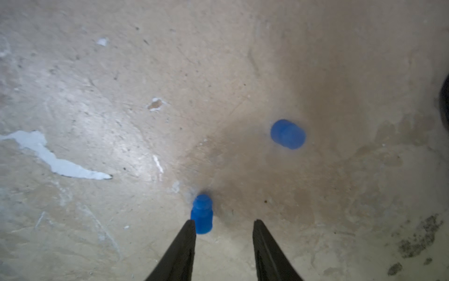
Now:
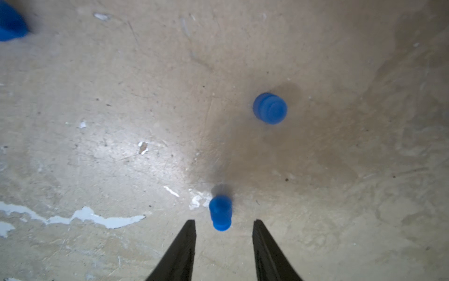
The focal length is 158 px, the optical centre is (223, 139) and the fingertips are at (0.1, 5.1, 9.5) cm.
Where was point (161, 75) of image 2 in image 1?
[214, 51]
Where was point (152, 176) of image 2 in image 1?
[147, 138]
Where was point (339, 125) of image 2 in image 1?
[321, 175]
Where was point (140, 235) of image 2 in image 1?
[91, 197]
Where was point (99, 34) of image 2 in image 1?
out of view
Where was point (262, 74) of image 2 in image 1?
[292, 104]
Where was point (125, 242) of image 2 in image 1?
[65, 197]
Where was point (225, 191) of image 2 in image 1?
[210, 189]
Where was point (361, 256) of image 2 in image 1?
out of view
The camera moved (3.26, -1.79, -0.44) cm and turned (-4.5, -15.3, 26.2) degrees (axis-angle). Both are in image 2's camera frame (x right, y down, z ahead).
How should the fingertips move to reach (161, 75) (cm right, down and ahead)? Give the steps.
In image 1: (214, 51)
Lens distortion: small
Without the rotation = (214, 51) rotated by (4.5, 15.3, -26.2) degrees = (213, 40)
Parallax in x = 213 - 161 = 52 px
Pixels from centre = 213 - 223 = -10 px
Depth = (focal length * move right - pixels from centre * move ahead) / parallax = (158 * 3.26 - (-10) * (-0.44)) / 52 = (515.08 - 4.4) / 52 = 510.68 / 52 = 9.8 cm
Right of the camera: about -3.9 cm
Down from the camera: about -3.7 cm
From the fingertips = (right, down, depth) - fingertips = (-3.9, -3.7, 9.8) - (0.1, 5.1, 9.5) = (-4.0, -8.8, 0.3) cm
Would the fingertips close on that exact spot? no
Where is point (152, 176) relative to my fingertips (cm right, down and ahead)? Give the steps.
In image 1: (147, 138)
Lens distortion: small
Without the rotation = (147, 138) rotated by (4.5, 15.3, -26.2) degrees = (197, 148)
Parallax in x = 197 - 152 = 45 px
Pixels from centre = 197 - 223 = -26 px
Depth = (focal length * move right - pixels from centre * move ahead) / parallax = (158 * 3.26 - (-26) * (-0.44)) / 45 = (515.08 - 11.44) / 45 = 503.64 / 45 = 11.2 cm
Right of the camera: about -5.1 cm
Down from the camera: about 2.4 cm
From the fingertips = (right, down, depth) - fingertips = (-5.1, 2.4, 11.2) - (0.1, 5.1, 9.5) = (-5.2, -2.7, 1.7) cm
Would the fingertips close on that exact spot? no
